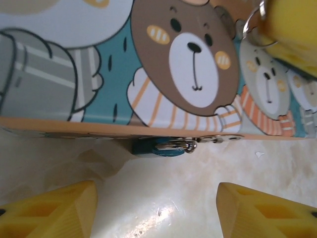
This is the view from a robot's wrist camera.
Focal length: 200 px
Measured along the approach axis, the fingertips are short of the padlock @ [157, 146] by 15 mm.
